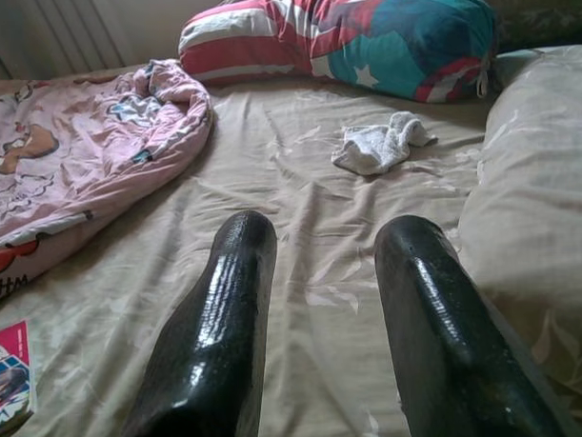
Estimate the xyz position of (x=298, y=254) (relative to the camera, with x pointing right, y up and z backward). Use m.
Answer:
(0.010, -0.047, -0.498)

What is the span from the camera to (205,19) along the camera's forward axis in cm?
101.4

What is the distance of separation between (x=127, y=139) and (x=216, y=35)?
369 mm

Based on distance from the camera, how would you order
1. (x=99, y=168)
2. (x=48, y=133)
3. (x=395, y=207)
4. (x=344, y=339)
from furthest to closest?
(x=48, y=133), (x=99, y=168), (x=395, y=207), (x=344, y=339)

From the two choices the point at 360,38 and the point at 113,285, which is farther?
the point at 360,38

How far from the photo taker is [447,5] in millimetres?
667

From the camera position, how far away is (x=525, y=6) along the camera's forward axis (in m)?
0.809

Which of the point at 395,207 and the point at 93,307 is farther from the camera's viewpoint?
the point at 395,207

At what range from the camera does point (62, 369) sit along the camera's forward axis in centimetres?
41.5

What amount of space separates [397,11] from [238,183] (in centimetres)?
44.4

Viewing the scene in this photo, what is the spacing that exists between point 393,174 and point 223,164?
1.048ft

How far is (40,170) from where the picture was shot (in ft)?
2.620

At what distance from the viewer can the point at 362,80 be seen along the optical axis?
2.697ft

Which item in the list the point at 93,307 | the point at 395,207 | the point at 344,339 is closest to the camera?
the point at 344,339

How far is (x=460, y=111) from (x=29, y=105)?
1.155 m

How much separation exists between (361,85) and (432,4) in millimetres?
211

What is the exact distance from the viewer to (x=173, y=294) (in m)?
0.480

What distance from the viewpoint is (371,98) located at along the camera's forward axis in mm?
829

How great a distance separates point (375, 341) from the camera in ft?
1.251

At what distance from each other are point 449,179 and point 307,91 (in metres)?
0.457

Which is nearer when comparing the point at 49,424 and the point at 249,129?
the point at 49,424

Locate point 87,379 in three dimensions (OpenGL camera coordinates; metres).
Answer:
(-0.211, -0.167, -0.399)

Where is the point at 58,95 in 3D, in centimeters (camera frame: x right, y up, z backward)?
(-70.1, 37.1, -116.1)
